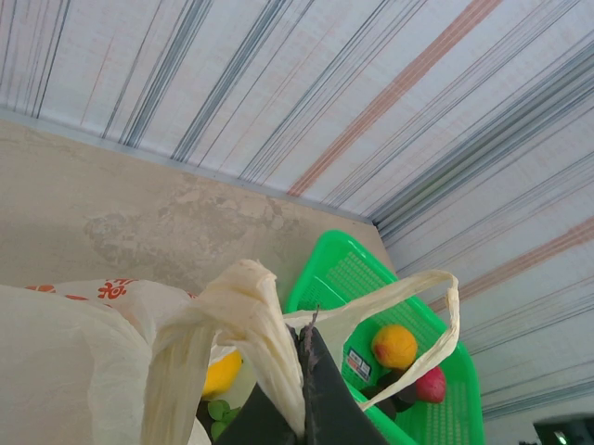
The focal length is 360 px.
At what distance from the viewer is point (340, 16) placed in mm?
502

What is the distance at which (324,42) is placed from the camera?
0.528 m

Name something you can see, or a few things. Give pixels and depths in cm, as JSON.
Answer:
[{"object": "pink fruit", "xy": [429, 385], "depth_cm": 59.1}]

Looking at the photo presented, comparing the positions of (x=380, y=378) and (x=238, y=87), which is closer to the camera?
(x=238, y=87)

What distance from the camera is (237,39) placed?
0.494 metres

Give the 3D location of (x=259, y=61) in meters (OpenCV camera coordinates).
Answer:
(-0.050, -0.233, 0.530)

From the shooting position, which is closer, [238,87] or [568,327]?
[238,87]

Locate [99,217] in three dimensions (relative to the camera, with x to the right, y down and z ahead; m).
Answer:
(-0.249, -0.004, 0.463)

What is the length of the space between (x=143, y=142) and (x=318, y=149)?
32.0 centimetres

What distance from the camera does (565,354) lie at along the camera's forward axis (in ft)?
2.070

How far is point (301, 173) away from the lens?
0.757m

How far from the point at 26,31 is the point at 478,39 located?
0.642m

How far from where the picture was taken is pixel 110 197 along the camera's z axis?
0.490m

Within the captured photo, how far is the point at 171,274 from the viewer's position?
1.576ft

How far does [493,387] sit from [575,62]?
25.08 inches

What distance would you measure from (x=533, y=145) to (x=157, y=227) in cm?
73.7

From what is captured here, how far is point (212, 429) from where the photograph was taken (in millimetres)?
339

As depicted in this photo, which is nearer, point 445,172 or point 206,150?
point 206,150
